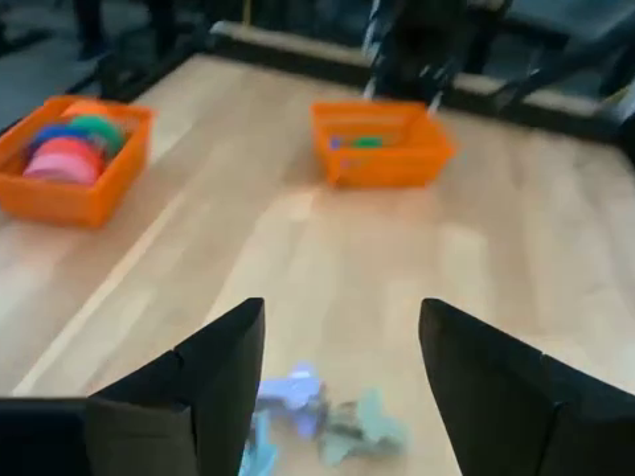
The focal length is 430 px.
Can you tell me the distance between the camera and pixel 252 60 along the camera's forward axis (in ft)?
2.38

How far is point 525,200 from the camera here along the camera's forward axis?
53.8 centimetres

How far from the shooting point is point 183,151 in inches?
19.96

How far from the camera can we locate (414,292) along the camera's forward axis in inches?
15.58

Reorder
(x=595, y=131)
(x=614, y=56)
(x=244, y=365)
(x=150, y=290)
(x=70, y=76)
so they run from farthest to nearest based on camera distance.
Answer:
(x=70, y=76)
(x=595, y=131)
(x=614, y=56)
(x=150, y=290)
(x=244, y=365)

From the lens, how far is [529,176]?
1.918 feet

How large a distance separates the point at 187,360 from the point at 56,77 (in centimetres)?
285.4

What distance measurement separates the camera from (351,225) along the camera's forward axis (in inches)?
17.85

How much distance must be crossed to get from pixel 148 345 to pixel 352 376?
15.4cm

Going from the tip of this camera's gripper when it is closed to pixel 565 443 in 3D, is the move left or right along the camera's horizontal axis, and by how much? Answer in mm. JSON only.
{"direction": "right", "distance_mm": 26}

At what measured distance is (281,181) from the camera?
0.49 metres

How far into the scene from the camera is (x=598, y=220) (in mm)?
529

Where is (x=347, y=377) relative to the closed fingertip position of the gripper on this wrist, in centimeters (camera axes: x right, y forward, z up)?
(1.6, 21.2, -8.5)

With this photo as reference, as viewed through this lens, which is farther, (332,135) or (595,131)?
(595,131)

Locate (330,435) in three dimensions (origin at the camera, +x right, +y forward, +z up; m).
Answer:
(0.008, 0.280, -0.130)

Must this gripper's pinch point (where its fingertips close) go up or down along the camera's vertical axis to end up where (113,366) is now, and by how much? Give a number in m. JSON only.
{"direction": "down", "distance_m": 0.071}

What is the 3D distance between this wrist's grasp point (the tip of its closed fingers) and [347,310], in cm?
26.4

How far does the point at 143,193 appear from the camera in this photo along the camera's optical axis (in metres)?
0.44

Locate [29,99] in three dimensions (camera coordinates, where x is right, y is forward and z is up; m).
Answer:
(-1.477, 2.131, 0.709)

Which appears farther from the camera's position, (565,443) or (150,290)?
(150,290)

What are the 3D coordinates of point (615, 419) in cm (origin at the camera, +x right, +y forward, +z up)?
(3.4, 4.9, -2.1)

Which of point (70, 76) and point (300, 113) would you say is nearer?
point (300, 113)

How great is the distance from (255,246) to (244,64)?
0.45 metres

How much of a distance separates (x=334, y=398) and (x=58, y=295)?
231mm

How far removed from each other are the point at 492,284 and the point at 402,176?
161mm

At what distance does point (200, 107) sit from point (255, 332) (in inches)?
22.07

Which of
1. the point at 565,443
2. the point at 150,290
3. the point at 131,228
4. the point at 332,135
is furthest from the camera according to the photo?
the point at 332,135
